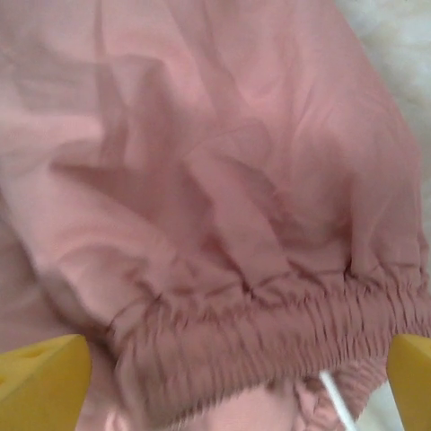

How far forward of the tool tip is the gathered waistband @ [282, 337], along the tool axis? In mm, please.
about 32 mm
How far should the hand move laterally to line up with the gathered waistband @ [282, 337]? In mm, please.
right by 17 mm
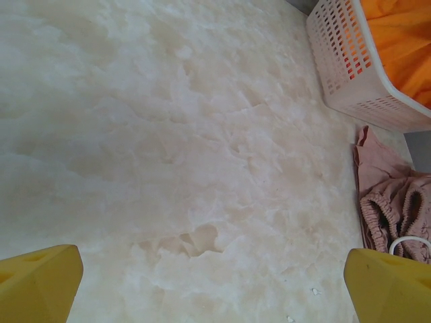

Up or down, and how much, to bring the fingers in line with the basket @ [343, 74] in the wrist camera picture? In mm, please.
up by 18 mm
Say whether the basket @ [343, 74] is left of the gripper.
no
